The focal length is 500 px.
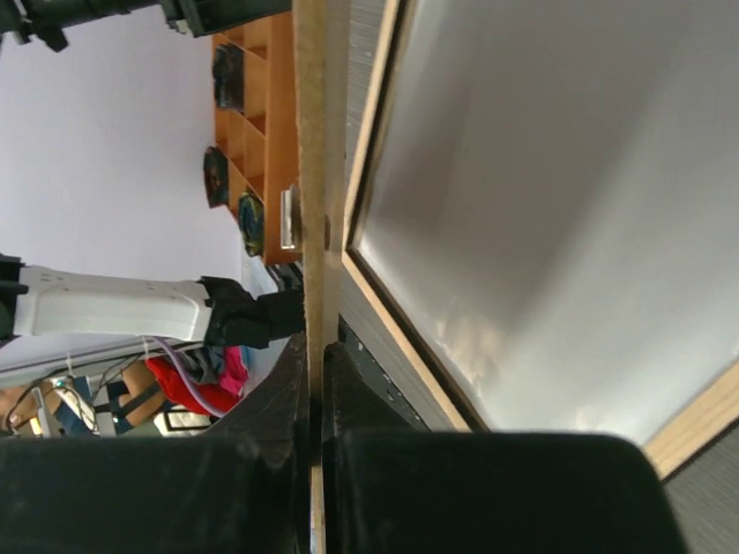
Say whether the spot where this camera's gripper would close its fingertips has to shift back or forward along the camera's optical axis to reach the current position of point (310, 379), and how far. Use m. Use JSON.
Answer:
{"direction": "back", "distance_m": 0.045}

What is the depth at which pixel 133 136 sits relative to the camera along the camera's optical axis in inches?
28.97

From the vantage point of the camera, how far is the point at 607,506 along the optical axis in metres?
0.032

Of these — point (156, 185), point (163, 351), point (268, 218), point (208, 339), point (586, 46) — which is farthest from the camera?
point (163, 351)

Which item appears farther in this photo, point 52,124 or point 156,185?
point 156,185

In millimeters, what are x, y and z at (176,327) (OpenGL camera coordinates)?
(-221, -57, -552)

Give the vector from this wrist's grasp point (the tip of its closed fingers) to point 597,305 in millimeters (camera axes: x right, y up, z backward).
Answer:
(142, 4, -140)

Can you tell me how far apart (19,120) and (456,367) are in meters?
0.668

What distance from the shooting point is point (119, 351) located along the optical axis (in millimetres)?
901

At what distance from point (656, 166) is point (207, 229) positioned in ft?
2.505

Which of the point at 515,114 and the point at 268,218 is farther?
the point at 268,218

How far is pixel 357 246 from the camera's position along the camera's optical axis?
1.663ft

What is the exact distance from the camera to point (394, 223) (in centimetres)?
46.0

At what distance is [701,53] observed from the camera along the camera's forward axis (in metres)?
0.223

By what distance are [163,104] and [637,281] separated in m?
0.702

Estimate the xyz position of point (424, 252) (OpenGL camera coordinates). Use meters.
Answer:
(0.045, 0.021, -0.426)

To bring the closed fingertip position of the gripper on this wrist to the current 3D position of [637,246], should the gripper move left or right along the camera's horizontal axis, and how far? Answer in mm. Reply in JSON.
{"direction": "right", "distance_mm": 150}

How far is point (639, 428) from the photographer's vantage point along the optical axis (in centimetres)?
27.8

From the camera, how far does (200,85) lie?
748mm

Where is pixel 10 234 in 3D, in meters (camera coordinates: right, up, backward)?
(-0.547, 0.065, -0.716)

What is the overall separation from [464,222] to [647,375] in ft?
0.520

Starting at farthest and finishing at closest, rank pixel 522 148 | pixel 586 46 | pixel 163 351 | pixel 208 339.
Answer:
pixel 163 351
pixel 208 339
pixel 522 148
pixel 586 46

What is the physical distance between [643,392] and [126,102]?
735mm

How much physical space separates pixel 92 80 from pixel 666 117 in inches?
27.91

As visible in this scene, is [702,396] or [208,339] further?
[208,339]

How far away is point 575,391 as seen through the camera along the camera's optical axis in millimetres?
311

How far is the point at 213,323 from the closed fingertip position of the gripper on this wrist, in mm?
457
